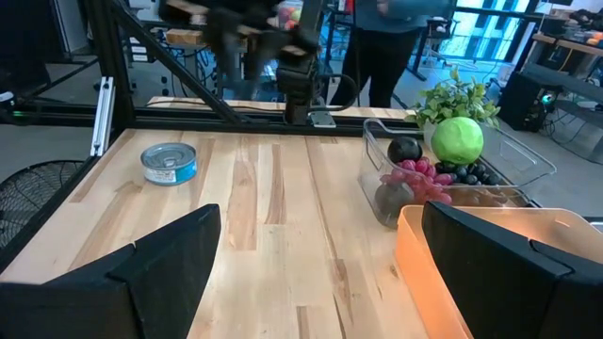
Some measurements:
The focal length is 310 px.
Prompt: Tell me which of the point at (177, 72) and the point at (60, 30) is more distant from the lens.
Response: The point at (60, 30) is more distant.

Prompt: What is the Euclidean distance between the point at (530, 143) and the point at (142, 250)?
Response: Around 140.2 in.

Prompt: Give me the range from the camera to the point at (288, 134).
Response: Roughly 26.7 in.

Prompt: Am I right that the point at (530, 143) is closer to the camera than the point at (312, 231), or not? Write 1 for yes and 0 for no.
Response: 0

